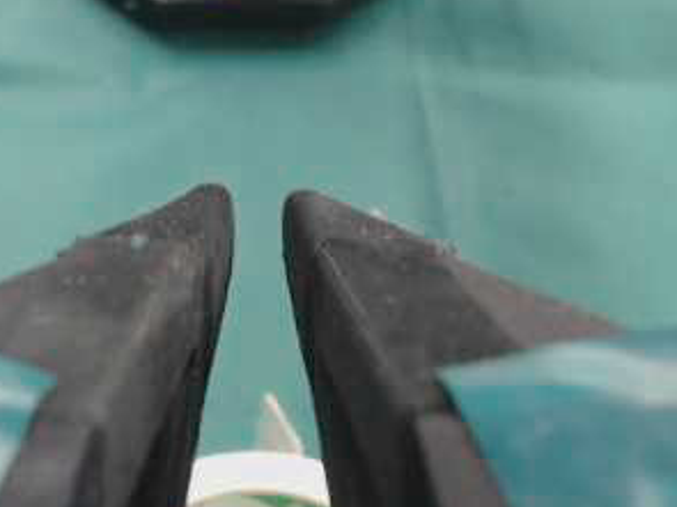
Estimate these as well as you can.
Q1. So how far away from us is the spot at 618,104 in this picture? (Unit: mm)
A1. 703 mm

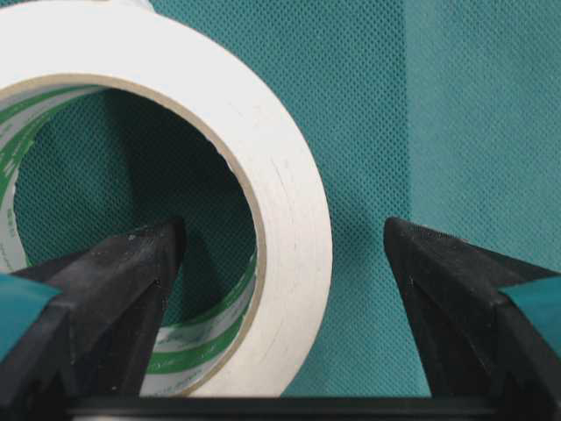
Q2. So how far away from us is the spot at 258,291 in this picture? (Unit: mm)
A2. 121 mm

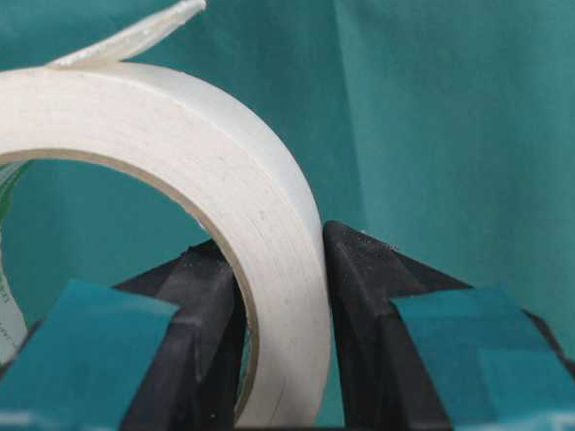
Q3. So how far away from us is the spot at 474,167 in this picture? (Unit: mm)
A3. 324 mm

